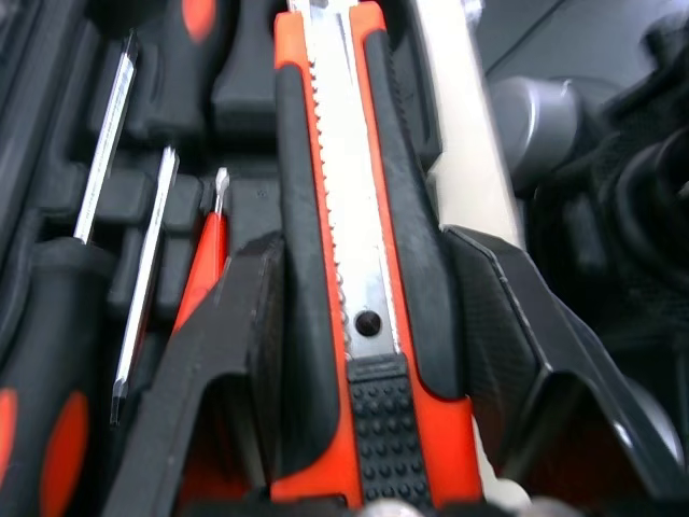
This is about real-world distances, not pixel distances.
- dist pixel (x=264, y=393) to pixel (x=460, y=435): 3 cm
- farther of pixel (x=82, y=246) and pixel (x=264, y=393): pixel (x=82, y=246)
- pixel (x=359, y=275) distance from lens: 8 cm
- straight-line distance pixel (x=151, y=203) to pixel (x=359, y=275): 7 cm
